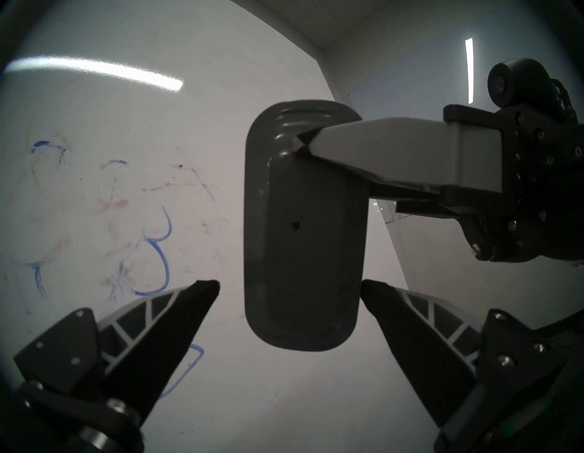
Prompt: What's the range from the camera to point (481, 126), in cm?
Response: 7.0 cm

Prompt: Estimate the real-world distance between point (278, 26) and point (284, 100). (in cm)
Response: 175.4 cm

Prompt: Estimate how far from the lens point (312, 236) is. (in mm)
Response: 97 mm

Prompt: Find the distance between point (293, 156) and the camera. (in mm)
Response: 92 mm

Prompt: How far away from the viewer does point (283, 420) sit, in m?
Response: 0.214 m

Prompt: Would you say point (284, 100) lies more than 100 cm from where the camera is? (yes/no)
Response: No

